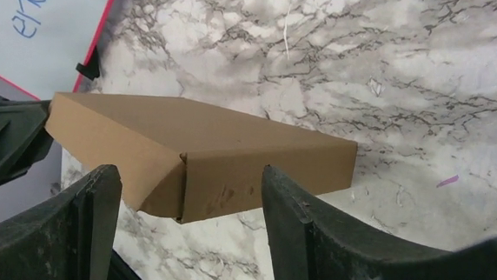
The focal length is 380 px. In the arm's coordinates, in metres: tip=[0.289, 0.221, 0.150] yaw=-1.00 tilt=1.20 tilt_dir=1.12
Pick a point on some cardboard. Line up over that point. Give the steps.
Cardboard: pixel (191, 149)
Going straight down, the gripper lands at: (374, 160)
Gap right in the picture ≈ -0.017 m
Gap up in the picture ≈ 0.009 m
Picture right, in the arm's axes = (cos(yaw), sin(yaw)) = (cos(-1.00), sin(-1.00)) = (0.540, -0.841)
Picture up, in the arm's axes = (-sin(yaw), cos(yaw)) = (0.841, 0.540)
Move = gap right × picture right + gap up × picture up = -0.017 × (0.540, -0.841) + 0.009 × (0.841, 0.540) = (-0.002, 0.019) m
New position = tip + move = (0.289, 0.221) + (-0.002, 0.019) = (0.287, 0.240) m
Length of the move = √((-0.002)² + 0.019²) = 0.019 m
Lined up already (within 0.02 m)? 0.019 < 0.02, so yes
